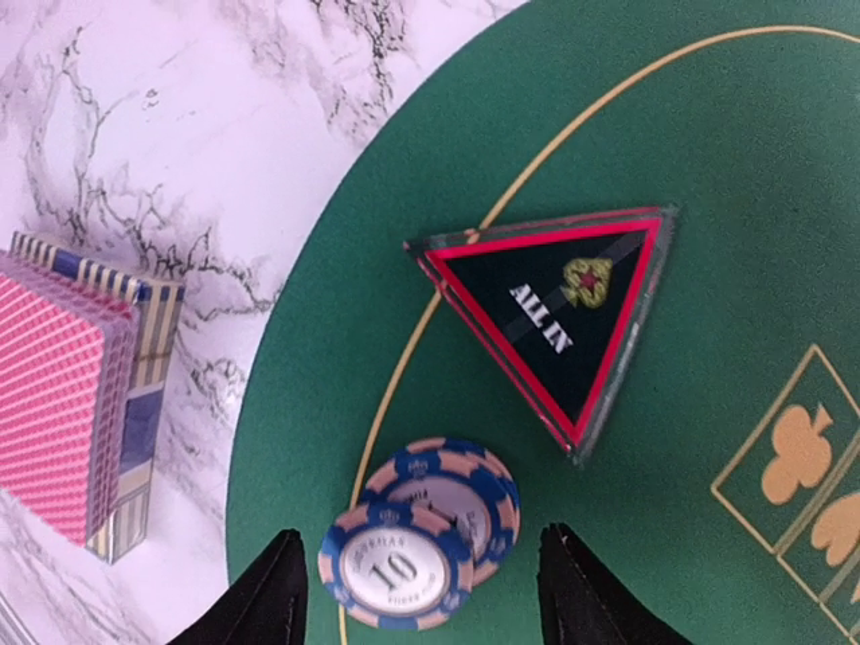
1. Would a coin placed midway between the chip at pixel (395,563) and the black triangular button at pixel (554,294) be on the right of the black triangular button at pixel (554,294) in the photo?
no
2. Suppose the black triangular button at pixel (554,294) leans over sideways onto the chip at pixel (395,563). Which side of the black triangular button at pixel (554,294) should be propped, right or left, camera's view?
left
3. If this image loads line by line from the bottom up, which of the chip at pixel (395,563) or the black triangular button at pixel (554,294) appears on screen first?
the chip
